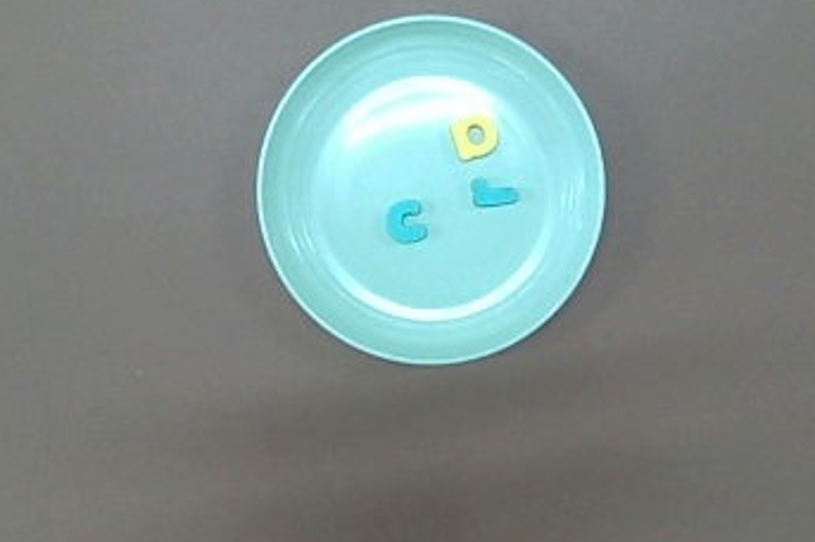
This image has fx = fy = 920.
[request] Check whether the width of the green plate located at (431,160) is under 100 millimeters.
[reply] no
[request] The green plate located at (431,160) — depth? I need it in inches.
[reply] 21.3 inches from the camera.
